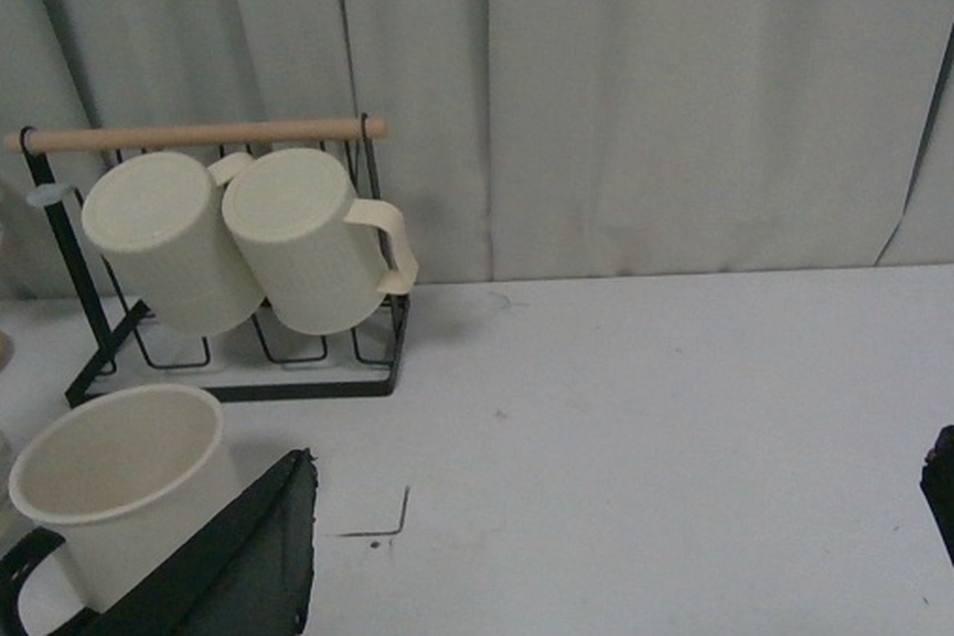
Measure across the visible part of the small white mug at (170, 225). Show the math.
Actual size: about 11.6 cm
Edges: (164, 154), (179, 332)
Size in pixels = sqrt((179 - 164)^2 + (332 - 154)^2) = 179 px
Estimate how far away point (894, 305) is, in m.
0.608
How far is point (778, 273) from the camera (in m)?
0.658
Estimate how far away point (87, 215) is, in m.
0.424
